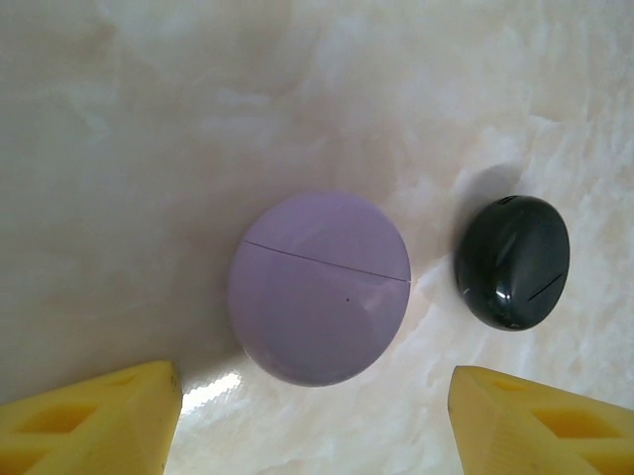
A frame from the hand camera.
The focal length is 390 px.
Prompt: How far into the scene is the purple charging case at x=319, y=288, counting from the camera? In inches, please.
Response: 3.5

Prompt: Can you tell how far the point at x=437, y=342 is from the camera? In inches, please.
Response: 5.6

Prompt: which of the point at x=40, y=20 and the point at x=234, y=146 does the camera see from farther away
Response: point at x=234, y=146

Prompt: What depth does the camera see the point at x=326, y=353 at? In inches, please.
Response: 3.6

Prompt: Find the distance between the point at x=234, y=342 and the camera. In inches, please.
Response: 4.0

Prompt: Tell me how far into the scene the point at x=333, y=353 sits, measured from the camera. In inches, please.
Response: 3.7

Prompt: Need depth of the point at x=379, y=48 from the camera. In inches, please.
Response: 4.4

